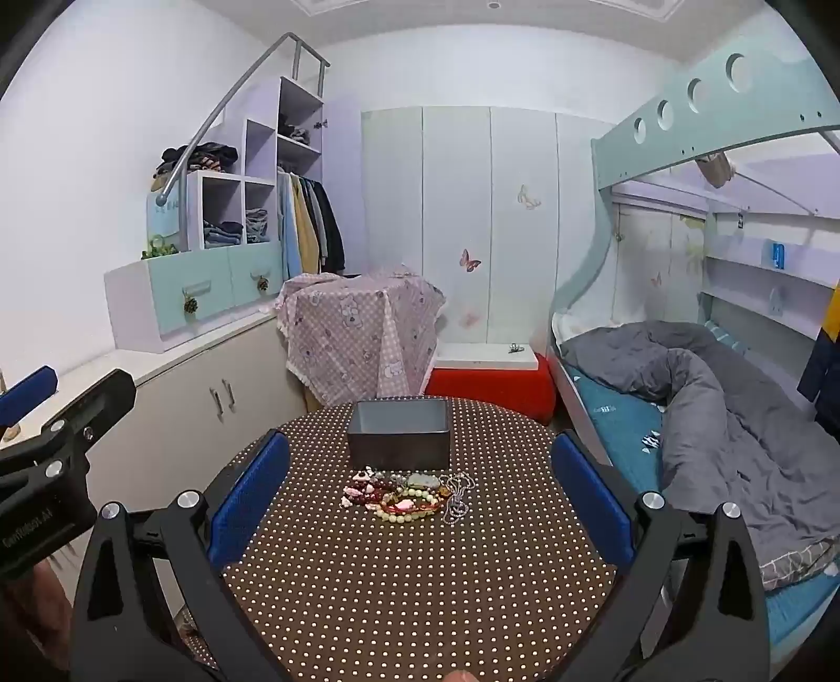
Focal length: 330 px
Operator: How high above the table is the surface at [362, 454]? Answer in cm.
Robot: 3.1 cm
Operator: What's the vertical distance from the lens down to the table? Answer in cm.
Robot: 30.7 cm
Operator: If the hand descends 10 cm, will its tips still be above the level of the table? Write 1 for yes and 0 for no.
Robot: 1
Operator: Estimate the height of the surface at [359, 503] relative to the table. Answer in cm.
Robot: 0.0 cm
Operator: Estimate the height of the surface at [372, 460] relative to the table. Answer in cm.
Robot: 1.9 cm
